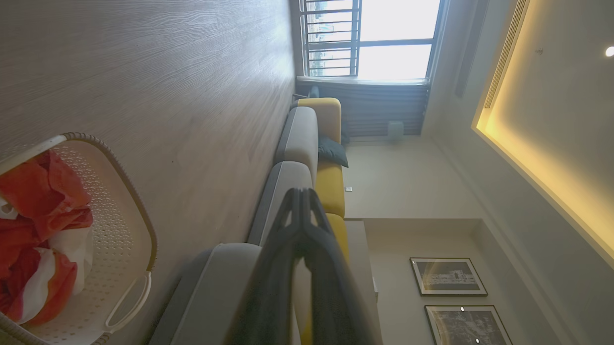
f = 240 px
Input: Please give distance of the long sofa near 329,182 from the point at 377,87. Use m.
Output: Roughly 2.133 m
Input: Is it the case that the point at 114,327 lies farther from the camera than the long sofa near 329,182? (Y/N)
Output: N
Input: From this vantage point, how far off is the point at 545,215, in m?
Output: Roughly 2.282 m
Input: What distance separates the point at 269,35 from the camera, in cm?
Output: Roughly 207.3 cm
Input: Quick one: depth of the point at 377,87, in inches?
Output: Roughly 152.9 in
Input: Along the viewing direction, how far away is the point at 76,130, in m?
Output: Roughly 0.468 m
